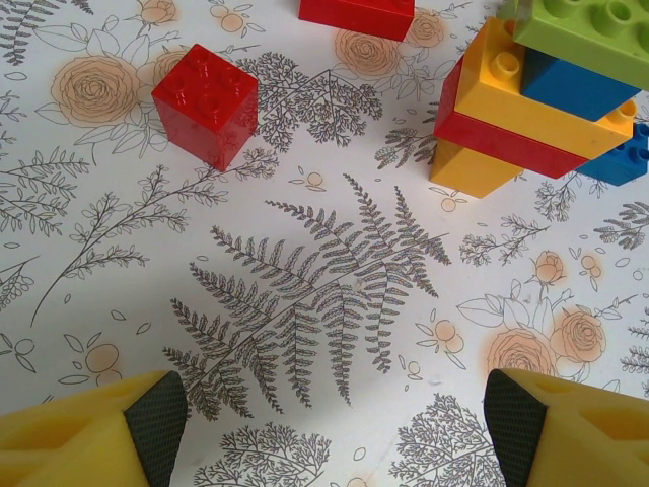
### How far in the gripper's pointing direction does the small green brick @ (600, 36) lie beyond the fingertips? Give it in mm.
About 62 mm.

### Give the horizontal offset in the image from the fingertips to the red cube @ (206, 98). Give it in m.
Left: 0.052 m.

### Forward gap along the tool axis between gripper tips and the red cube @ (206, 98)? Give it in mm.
About 102 mm.

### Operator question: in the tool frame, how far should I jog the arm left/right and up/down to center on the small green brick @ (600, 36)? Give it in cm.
Right: 7.9 cm / up: 7.7 cm.

